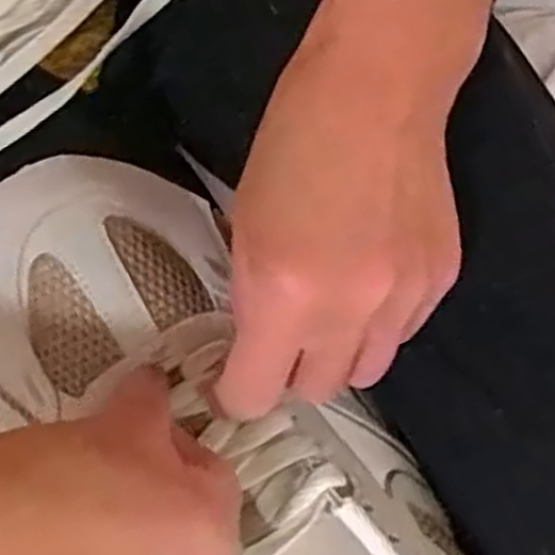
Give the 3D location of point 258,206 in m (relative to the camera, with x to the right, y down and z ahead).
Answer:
(-0.006, -0.021, 0.236)

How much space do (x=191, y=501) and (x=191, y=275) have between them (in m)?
0.10

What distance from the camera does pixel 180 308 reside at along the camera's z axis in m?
0.29

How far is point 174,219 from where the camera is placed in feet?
1.01

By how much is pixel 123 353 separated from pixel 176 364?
0.02m

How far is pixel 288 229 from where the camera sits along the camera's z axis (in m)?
0.23

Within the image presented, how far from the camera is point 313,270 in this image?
0.721 feet

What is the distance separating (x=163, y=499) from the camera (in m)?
0.22

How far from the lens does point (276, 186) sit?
232 millimetres

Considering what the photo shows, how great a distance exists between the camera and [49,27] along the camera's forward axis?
304 millimetres

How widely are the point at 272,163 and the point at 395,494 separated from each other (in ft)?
0.40

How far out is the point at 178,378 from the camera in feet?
0.94

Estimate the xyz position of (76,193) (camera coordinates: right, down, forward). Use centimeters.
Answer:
(-7.4, -3.1, 29.3)

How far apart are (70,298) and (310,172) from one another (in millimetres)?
107

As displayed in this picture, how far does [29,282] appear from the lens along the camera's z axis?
0.939ft

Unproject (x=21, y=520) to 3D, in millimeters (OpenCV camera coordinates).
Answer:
(-61, 56, 200)
